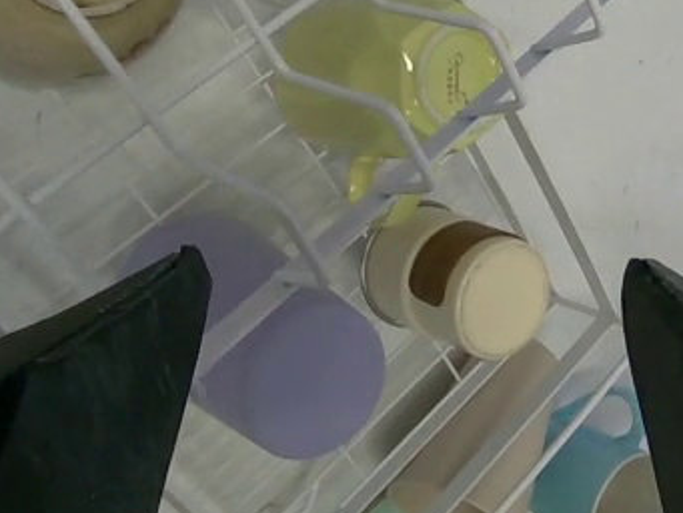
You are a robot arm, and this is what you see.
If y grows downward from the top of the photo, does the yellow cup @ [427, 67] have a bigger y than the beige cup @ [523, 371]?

no

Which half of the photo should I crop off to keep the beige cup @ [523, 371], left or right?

left

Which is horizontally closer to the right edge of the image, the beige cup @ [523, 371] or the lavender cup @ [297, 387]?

the beige cup

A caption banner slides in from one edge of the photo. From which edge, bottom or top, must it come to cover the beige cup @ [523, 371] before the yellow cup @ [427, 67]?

bottom

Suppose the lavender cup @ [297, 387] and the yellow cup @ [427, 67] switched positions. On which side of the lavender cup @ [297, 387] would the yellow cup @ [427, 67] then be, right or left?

left

